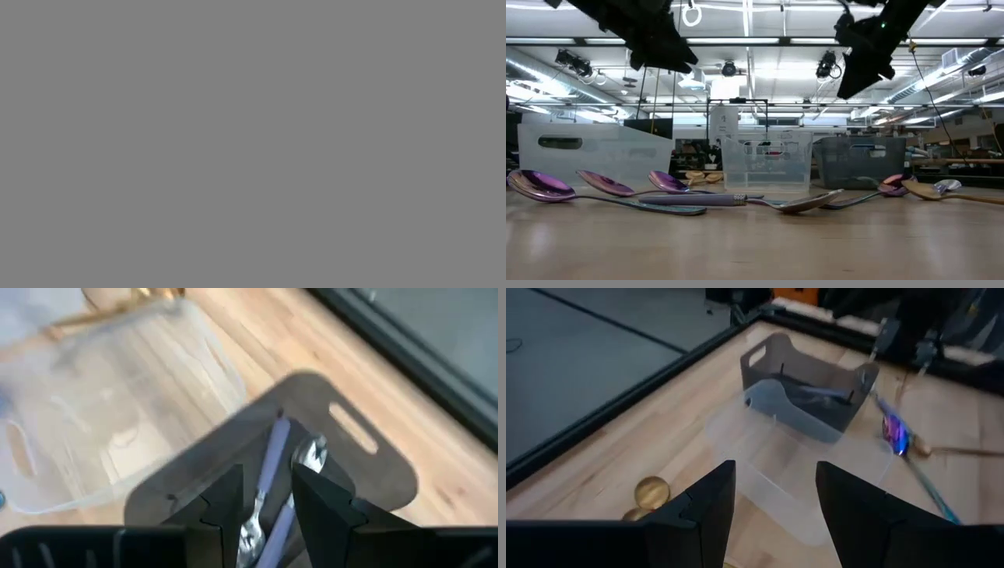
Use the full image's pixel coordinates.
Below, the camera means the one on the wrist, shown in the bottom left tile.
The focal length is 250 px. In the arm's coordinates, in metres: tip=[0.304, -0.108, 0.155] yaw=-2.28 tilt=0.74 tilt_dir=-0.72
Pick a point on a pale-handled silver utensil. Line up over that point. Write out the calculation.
Pale-handled silver utensil: at (269, 471)
Spot straight below the gripper: (256, 505)
Gap right in the picture ≈ 0.013 m
Gap up in the picture ≈ 0.034 m
Picture right, in the arm's axes = (cos(yaw), sin(yaw)) = (cos(-2.28), sin(-2.28)) = (-0.651, -0.759)
Picture up, in the arm's axes = (-sin(yaw), cos(yaw)) = (0.759, -0.651)
Move = gap right × picture right + gap up × picture up = 0.013 × (-0.651, -0.759) + 0.034 × (0.759, -0.651) = (0.017, -0.032) m
Target = tip + move = (0.304, -0.108) + (0.017, -0.032) = (0.321, -0.140) m
Distance to move = √(0.017² + (-0.032)²) = 0.036 m
Lined up to begin with (within 0.02 m)? 0.036 ≥ 0.02, so no
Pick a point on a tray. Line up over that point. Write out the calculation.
Tray: at (350, 454)
Spot straight below the gripper: (256, 505)
Gap right in the picture ≈ 0.097 m
Gap up in the picture ≈ 0.049 m
Picture right, in the arm's axes = (cos(yaw), sin(yaw)) = (cos(-2.28), sin(-2.28)) = (-0.651, -0.759)
Picture up, in the arm's axes = (-sin(yaw), cos(yaw)) = (0.759, -0.651)
Move = gap right × picture right + gap up × picture up = 0.097 × (-0.651, -0.759) + 0.049 × (0.759, -0.651) = (-0.026, -0.106) m
Target = tip + move = (0.304, -0.108) + (-0.026, -0.106) = (0.278, -0.214) m
Distance to move = √((-0.026)² + (-0.106)²) = 0.109 m
Lined up to begin with (within 0.02 m)? 0.109 ≥ 0.02, so no
